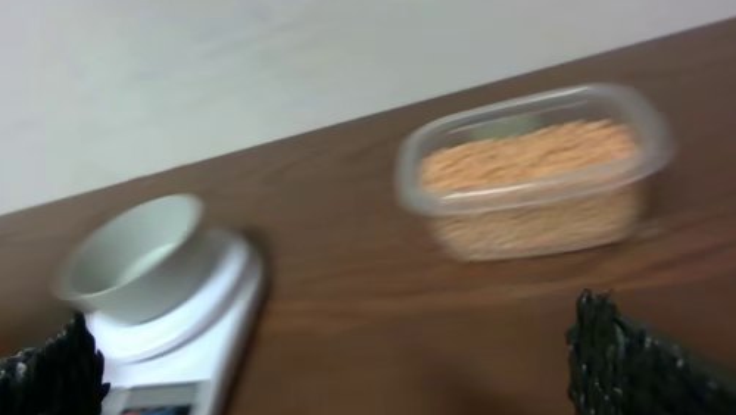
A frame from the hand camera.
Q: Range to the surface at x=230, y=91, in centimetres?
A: 61.4cm
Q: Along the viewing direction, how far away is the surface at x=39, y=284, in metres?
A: 0.544m
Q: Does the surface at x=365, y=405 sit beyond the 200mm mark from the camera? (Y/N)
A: Y
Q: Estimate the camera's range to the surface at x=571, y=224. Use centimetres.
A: 30.7cm
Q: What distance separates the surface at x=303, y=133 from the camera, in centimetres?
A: 64.2cm
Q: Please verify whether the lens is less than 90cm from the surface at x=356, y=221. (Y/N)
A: Y
